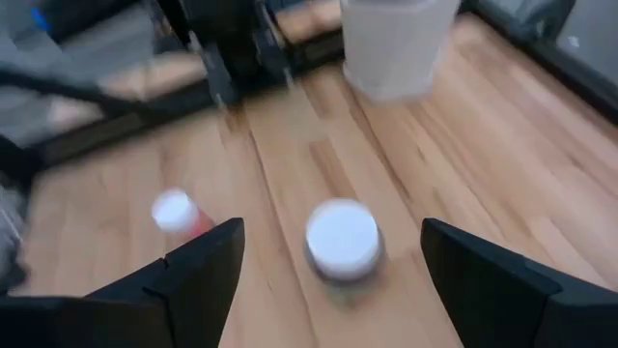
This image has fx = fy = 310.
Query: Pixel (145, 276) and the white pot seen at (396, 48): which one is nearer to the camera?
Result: pixel (145, 276)
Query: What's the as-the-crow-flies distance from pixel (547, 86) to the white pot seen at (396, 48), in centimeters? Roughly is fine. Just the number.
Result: 21
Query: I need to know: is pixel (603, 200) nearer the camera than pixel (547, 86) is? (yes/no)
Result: Yes.
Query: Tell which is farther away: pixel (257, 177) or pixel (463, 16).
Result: pixel (463, 16)
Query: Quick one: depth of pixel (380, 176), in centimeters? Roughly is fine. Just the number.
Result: 37
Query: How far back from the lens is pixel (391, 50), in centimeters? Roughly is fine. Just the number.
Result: 35
